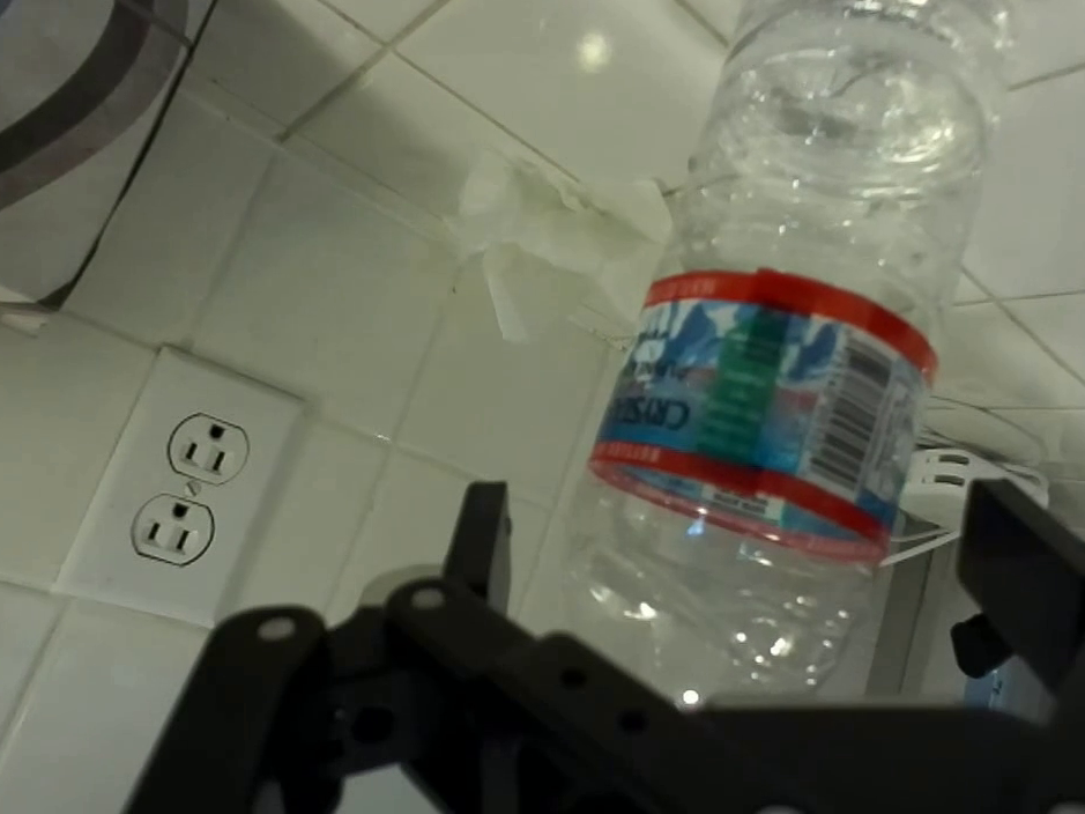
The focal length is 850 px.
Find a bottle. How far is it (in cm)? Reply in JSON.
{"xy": [733, 503], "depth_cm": 15.0}
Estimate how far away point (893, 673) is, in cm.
69.4
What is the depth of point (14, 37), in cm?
25.2
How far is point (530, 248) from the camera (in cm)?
35.0
